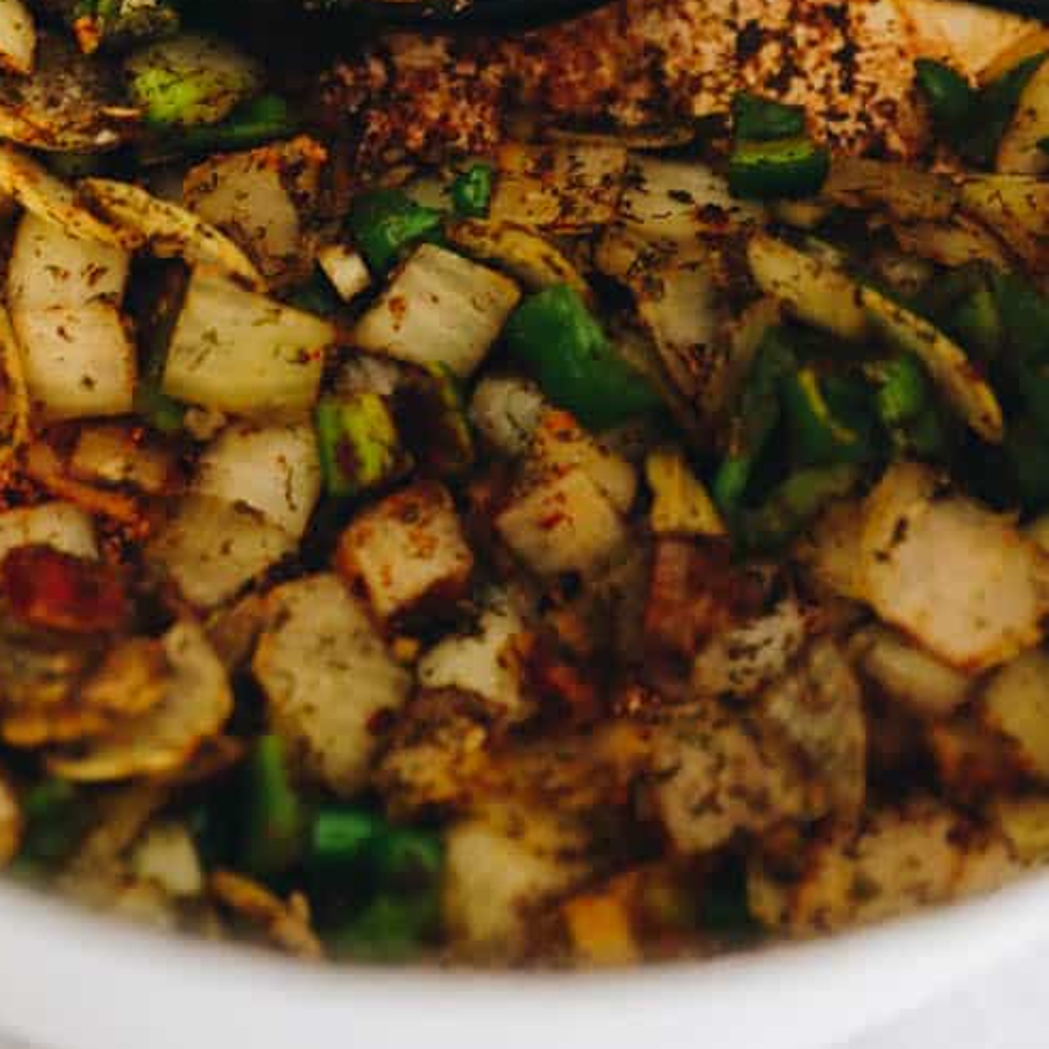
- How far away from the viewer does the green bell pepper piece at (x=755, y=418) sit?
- 0.338m.
